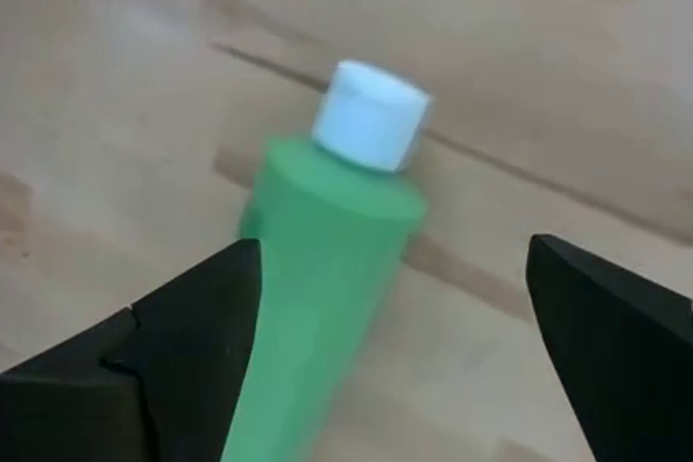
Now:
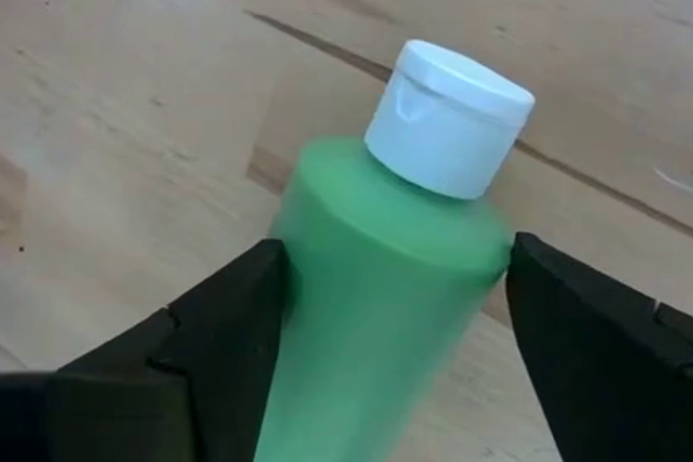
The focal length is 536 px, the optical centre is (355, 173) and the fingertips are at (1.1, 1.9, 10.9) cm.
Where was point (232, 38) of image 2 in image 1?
[196, 65]
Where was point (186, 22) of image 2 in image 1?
[160, 55]
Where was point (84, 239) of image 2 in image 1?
[80, 239]
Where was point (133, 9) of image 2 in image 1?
[117, 47]
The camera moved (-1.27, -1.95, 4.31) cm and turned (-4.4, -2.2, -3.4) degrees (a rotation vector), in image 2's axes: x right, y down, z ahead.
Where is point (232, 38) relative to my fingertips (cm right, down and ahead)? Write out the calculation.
Same point in image 1: (196, 65)
Lens distortion: small
With the camera's turn undone = (196, 65) rotated by (4.4, 2.2, 3.4) degrees = (223, 14)
Shift in y = 14 − 38 = -24 px
Pixels from centre = 14 − 173 = -159 px
Depth = (focal length × move down − pixels from centre × move ahead) / shift = (536 × (-1.95) − (-159) × 4.31) / (-24) = (-1045.2 − (-685.29)) / (-24) = -359.91 / (-24) = 15.0 cm
Right of the camera = (x − centre x) × depth / focal length = (232 − 355) × 15.0 / 536 = -3.4 cm
Down from the camera = (y − centre y) × depth / focal length = (38 − 173) × 15.0 / 536 = -3.8 cm
Offset = (right, down, depth) − fingertips = (-3.4, -3.8, 15.0) − (1.1, 1.9, 10.9) = (-4.5, -5.7, 4.1) cm
Between the fingers? no
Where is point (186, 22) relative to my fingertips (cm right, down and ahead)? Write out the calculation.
Same point in image 1: (160, 55)
Lens distortion: small
With the camera's turn undone = (160, 55) rotated by (4.4, 2.2, 3.4) degrees = (188, 2)
Shift in y = 2 − 22 = -20 px
Pixels from centre = 2 − 173 = -171 px
Depth = (focal length × move down − pixels from centre × move ahead) / shift = (536 × (-1.95) − (-171) × 4.31) / (-20) = (-1045.2 − (-737.01)) / (-20) = -308.19 / (-20) = 15.4 cm
Right of the camera = (x − centre x) × depth / focal length = (186 − 355) × 15.4 / 536 = -4.9 cm
Down from the camera = (y − centre y) × depth / focal length = (22 − 173) × 15.4 / 536 = -4.3 cm
Offset = (right, down, depth) − fingertips = (-4.9, -4.3, 15.4) − (1.1, 1.9, 10.9) = (-6.0, -6.2, 4.5) cm
Between the fingers? no
